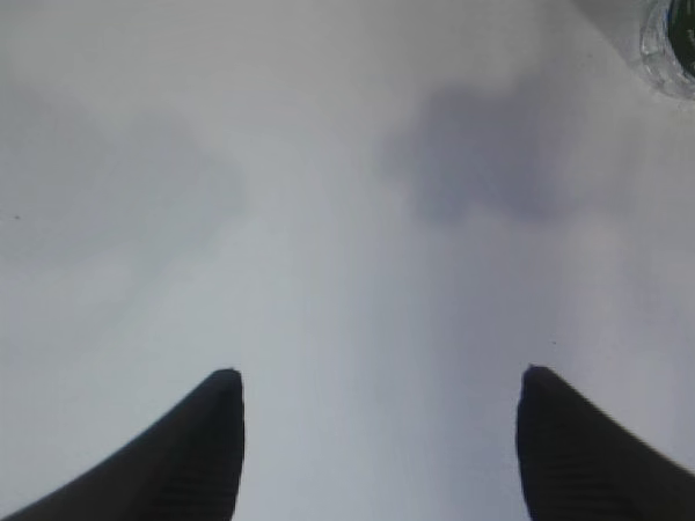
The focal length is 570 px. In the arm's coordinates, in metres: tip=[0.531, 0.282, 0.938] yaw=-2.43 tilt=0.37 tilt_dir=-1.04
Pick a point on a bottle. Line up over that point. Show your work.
Bottle: pixel (690, 37)
Where the gripper would land: (352, 322)
Offset right in the image ~ 0.144 m
Offset up in the image ~ 0.129 m
Image right, in the arm's axes = (cos(yaw), sin(yaw)) = (cos(-2.43), sin(-2.43)) = (-0.757, -0.653)
Image up, in the arm's axes = (-sin(yaw), cos(yaw)) = (0.653, -0.757)
Move = offset right * image right + offset up * image up = 0.144 * (-0.757, -0.653) + 0.129 * (0.653, -0.757) = (-0.025, -0.192) m
Goal = tip + move = (0.531, 0.282) + (-0.025, -0.192) = (0.506, 0.090) m
Distance to move = sqrt((-0.025)**2 + (-0.192)**2) = 0.194 m
Already lined up (within 0.02 m)? 0.194 >= 0.02, so no
